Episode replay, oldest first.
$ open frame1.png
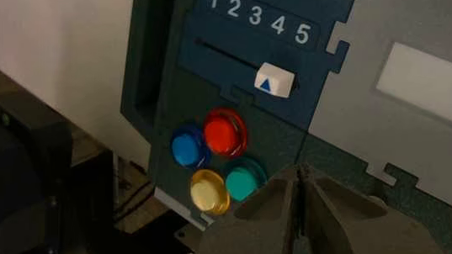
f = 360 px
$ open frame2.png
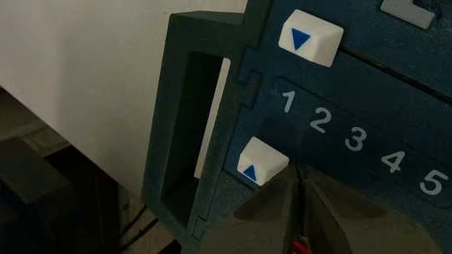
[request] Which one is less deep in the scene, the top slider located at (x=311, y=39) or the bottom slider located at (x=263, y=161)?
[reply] The top slider.
